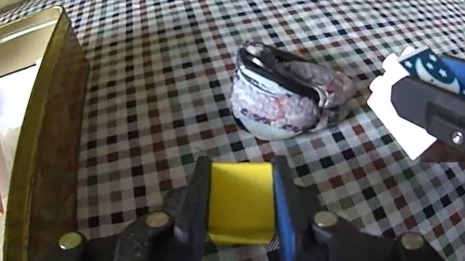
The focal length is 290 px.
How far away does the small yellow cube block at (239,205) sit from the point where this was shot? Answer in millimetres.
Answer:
102 millimetres
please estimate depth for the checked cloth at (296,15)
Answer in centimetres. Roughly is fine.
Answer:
23 centimetres
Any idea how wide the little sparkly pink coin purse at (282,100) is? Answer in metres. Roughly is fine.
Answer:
0.06 metres
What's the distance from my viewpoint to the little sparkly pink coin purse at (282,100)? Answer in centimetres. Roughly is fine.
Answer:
13 centimetres
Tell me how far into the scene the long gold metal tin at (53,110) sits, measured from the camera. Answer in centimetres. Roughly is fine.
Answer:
13 centimetres
